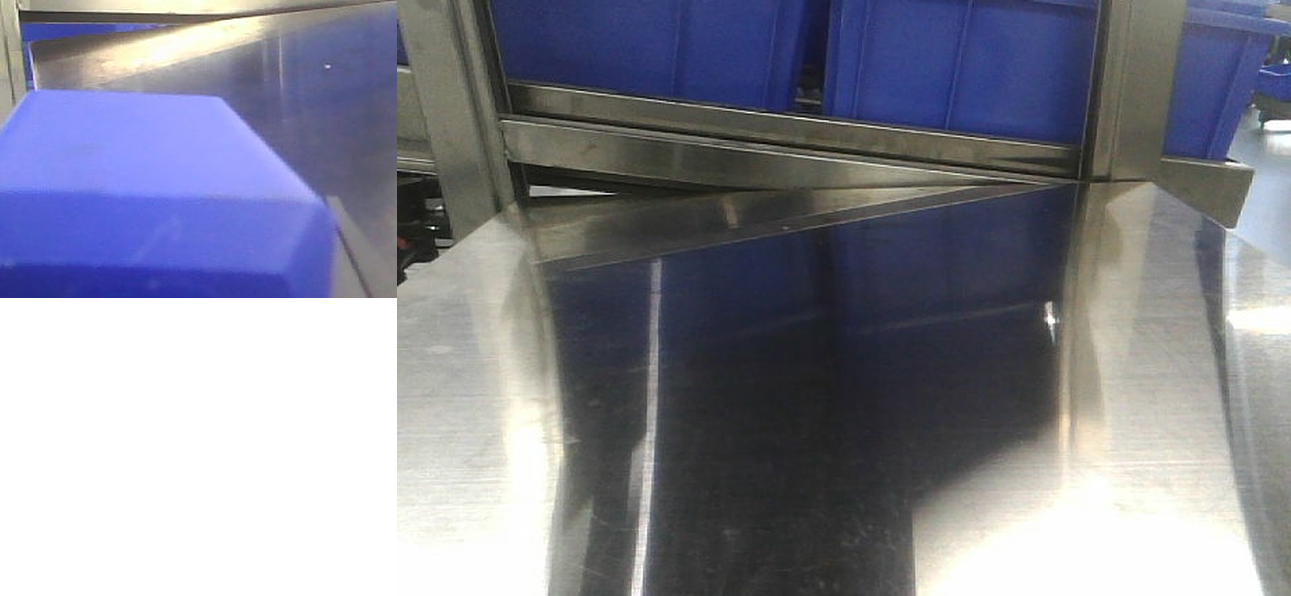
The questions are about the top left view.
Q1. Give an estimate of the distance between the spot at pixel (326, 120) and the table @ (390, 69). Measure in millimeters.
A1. 114 mm

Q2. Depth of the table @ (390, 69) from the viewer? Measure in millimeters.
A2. 604 mm

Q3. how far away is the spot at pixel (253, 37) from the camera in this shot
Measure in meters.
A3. 0.638 m

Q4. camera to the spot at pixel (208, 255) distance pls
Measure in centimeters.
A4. 6.8 cm

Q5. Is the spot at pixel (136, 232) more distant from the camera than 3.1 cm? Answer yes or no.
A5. yes

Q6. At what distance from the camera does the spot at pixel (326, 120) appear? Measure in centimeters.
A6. 52.7 cm

